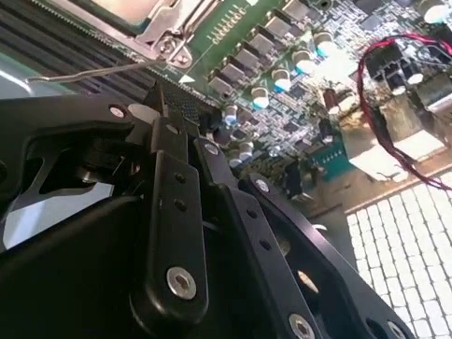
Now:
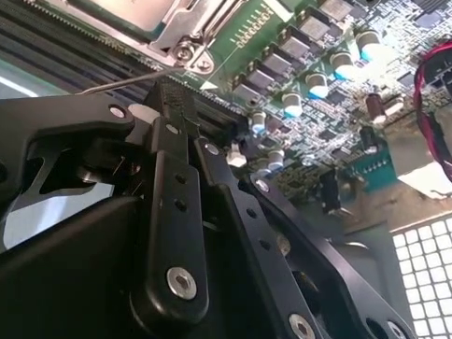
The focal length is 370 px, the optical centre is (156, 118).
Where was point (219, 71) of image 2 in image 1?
[197, 65]
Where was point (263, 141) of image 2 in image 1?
[235, 133]
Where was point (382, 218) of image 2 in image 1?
[338, 202]
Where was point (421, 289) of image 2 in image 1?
[369, 259]
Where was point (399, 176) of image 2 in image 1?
[350, 160]
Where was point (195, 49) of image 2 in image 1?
[176, 43]
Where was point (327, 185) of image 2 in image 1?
[291, 174]
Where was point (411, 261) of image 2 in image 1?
[361, 235]
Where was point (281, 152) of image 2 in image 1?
[251, 144]
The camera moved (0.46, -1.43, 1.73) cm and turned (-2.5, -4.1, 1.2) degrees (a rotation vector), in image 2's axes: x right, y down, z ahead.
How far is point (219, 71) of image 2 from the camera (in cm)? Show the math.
Same point in image 1: (197, 65)
Lens distortion: small
Corrected for the turn = (197, 65) rotated by (2.5, 4.1, -1.2) degrees = (223, 47)
Shift in y = 47 - 71 = -24 px
Pixels from centre = 47 - 118 = -71 px
Depth = (focal length · move down - pixels from centre · move ahead) / shift = (370 · (-1.43) - (-71) · 1.73) / (-24) = (-529.1 - (-122.83)) / (-24) = -406.27 / (-24) = 16.9 cm
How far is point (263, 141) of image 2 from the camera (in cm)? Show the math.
Same point in image 1: (235, 133)
Lens distortion: small
Corrected for the turn = (235, 133) rotated by (2.5, 4.1, -1.2) degrees = (263, 115)
Shift in y = 115 - 141 = -26 px
Pixels from centre = 115 - 118 = -3 px
Depth = (focal length · move down - pixels from centre · move ahead) / shift = (370 · (-1.43) - (-3) · 1.73) / (-26) = (-529.1 - (-5.19)) / (-26) = -523.91 / (-26) = 20.2 cm
